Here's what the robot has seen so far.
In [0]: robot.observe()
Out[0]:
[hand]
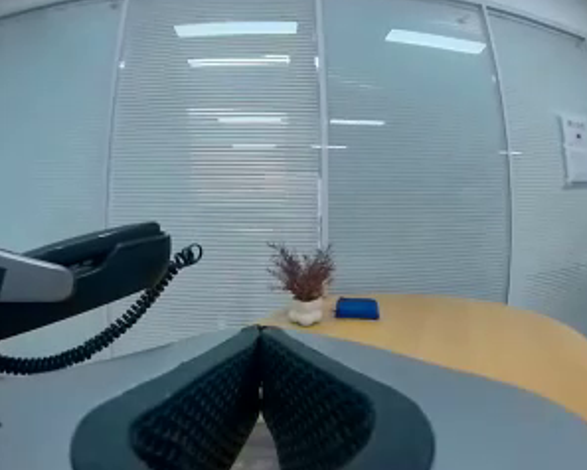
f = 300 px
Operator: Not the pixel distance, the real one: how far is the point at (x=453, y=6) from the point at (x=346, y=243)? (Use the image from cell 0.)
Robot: about 4.9 ft
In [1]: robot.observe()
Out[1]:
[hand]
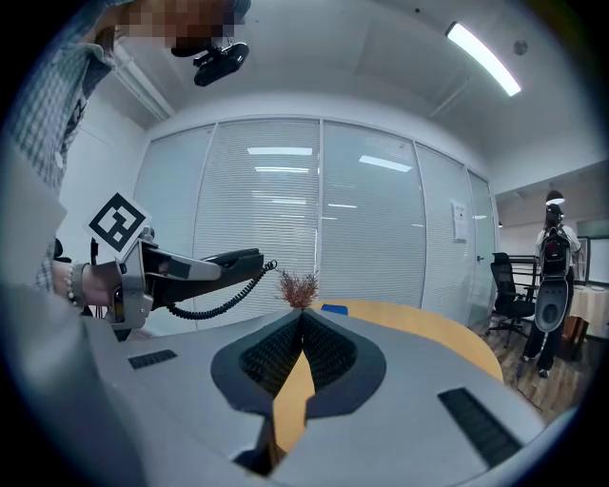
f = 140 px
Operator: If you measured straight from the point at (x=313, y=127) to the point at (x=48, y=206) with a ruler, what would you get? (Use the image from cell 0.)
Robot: about 4.6 ft
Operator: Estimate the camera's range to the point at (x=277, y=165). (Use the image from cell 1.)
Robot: about 3.6 ft
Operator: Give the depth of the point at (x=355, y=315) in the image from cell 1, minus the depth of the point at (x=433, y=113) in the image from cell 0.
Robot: -2.2 ft
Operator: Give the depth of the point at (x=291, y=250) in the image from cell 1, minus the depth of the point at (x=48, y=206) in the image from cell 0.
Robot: -0.6 ft
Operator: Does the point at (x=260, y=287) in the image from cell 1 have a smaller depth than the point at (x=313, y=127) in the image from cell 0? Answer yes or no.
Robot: yes
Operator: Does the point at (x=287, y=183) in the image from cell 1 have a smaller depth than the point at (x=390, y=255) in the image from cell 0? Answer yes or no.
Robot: yes
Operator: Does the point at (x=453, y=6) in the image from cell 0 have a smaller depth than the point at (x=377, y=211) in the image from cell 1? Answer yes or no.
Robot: no
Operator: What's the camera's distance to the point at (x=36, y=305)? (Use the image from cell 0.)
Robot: about 0.5 ft
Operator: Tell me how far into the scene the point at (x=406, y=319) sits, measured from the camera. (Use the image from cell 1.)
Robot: about 2.0 ft
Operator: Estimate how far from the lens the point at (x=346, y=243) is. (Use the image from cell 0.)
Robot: about 4.6 ft
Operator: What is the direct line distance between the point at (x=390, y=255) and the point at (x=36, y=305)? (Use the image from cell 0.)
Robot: about 4.6 ft
